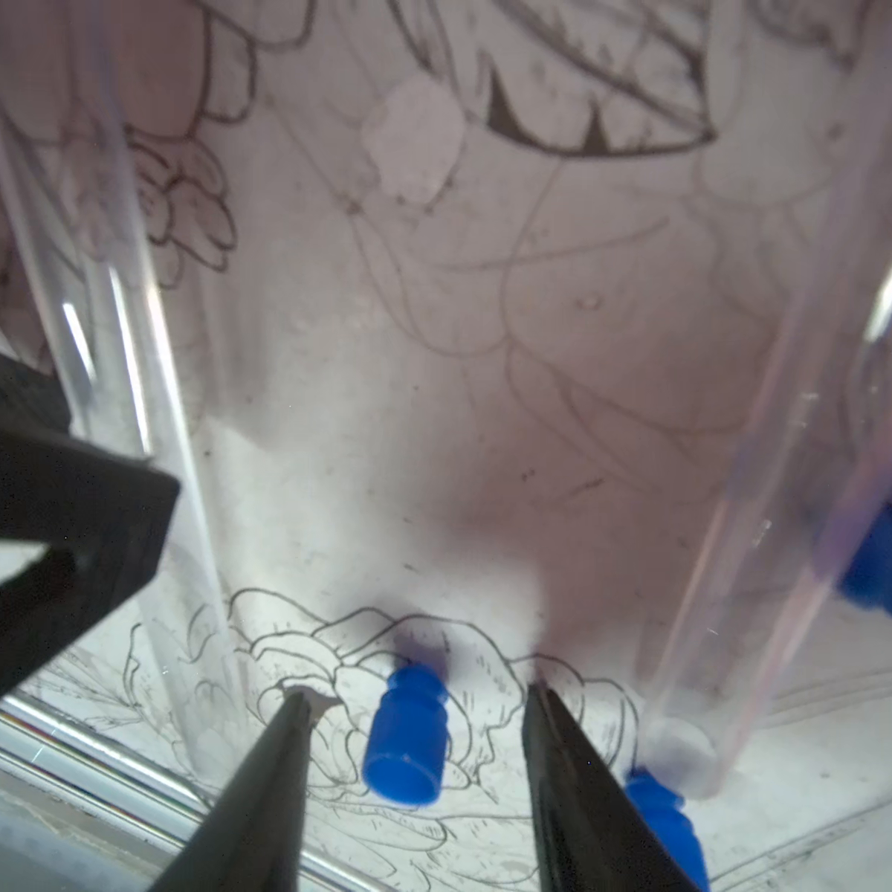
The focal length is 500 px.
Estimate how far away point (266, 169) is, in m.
0.06
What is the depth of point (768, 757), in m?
0.10
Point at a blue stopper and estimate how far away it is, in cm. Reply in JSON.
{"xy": [404, 757], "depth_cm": 8.8}
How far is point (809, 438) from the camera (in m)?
0.07
